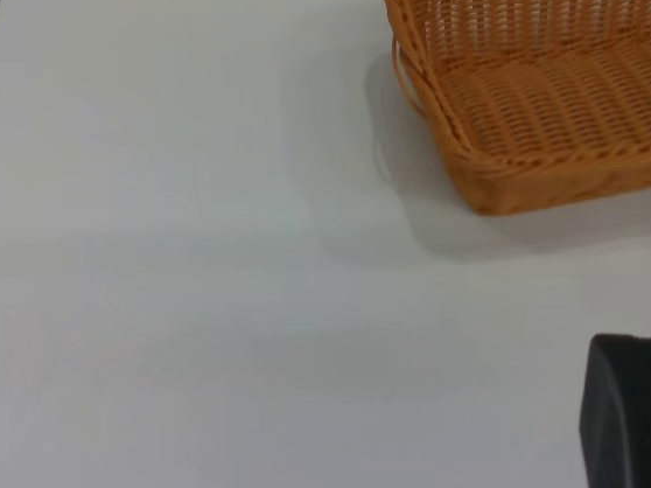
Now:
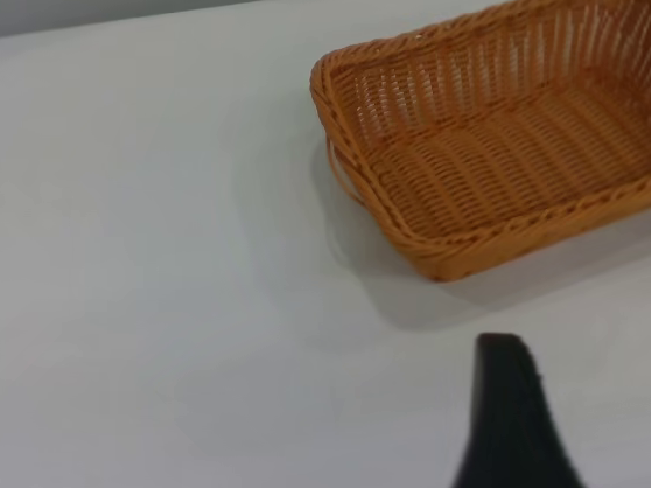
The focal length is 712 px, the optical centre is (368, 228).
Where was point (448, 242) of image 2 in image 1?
[508, 161]
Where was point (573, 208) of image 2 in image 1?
[646, 148]
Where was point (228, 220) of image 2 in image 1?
[272, 118]
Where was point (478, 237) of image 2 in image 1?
[541, 162]
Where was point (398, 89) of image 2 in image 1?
[472, 8]
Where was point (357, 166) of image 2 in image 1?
[422, 72]
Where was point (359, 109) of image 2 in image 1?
[427, 23]
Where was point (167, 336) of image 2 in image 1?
[195, 223]
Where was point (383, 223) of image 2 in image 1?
[442, 133]
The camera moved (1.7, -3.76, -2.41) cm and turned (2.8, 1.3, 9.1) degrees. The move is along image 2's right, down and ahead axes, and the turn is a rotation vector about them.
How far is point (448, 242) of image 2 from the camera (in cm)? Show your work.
Same point in image 1: (508, 161)
Lens distortion: small
Corrected for the turn = (508, 161) rotated by (-2.8, -1.3, -9.1) degrees = (481, 176)
Shift in y = 176 - 242 = -66 px
Pixels from centre = 176 - 228 = -52 px
Depth = (focal length * move down - pixels from centre * move ahead) / shift = (712 * (-3.76) - (-52) * (-2.41)) / (-66) = (-2677.12 - 125.32) / (-66) = -2802.44 / (-66) = 42.5 cm
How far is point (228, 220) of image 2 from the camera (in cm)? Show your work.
Same point in image 1: (272, 118)
Lens distortion: small
Corrected for the turn = (272, 118) rotated by (-2.8, -1.3, -9.1) degrees = (243, 171)
Shift in y = 171 - 220 = -49 px
Pixels from centre = 171 - 228 = -57 px
Depth = (focal length * move down - pixels from centre * move ahead) / shift = (712 * (-3.76) - (-57) * (-2.41)) / (-49) = (-2677.12 - 137.37) / (-49) = -2814.49 / (-49) = 57.4 cm
